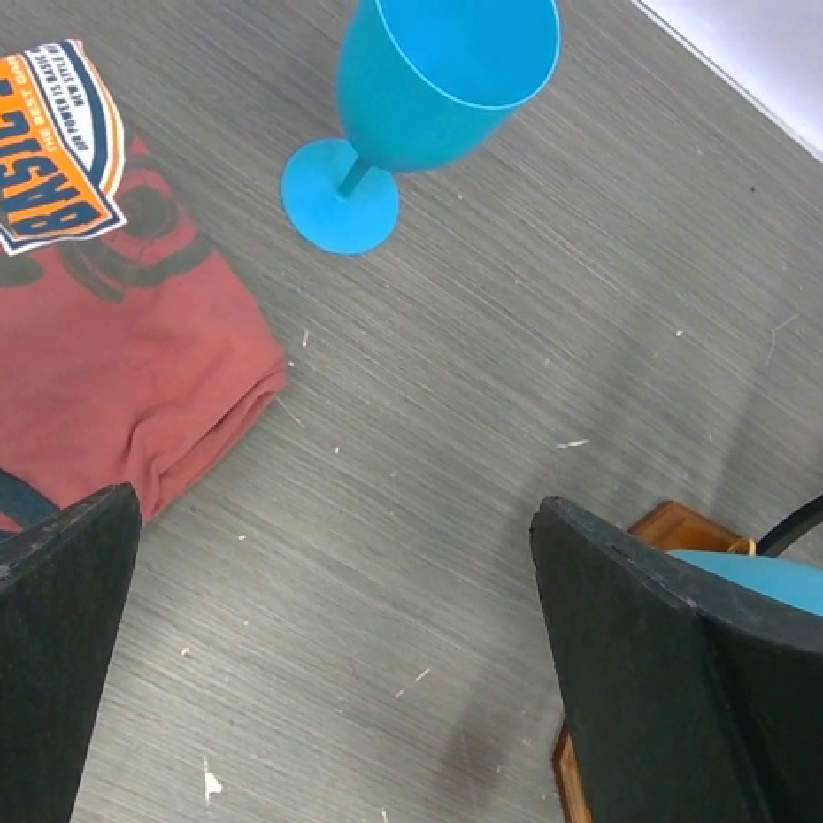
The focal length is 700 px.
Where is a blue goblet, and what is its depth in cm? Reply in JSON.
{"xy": [462, 61], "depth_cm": 32.8}
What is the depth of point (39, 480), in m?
0.312
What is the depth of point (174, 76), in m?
0.401
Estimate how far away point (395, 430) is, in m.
0.412
